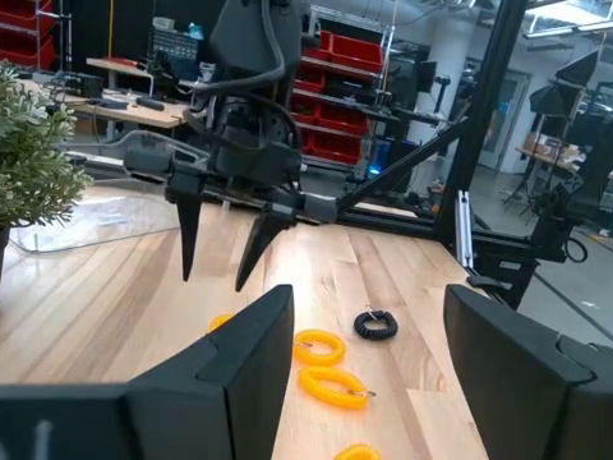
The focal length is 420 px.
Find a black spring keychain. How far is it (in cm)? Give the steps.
Location: (374, 314)
Endpoints: (355, 318), (396, 332)
Apparent span = √((396 - 355)² + (332 - 318)²) = 43 px
Actual span ≈ 4.8 cm
Distance = focal length · actual span / apparent span = 420 · 4.8 / 43 = 46.9 cm
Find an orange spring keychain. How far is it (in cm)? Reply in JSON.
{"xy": [309, 336], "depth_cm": 42.1}
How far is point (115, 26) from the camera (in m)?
3.828
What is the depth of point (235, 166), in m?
0.317
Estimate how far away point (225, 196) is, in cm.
36.2
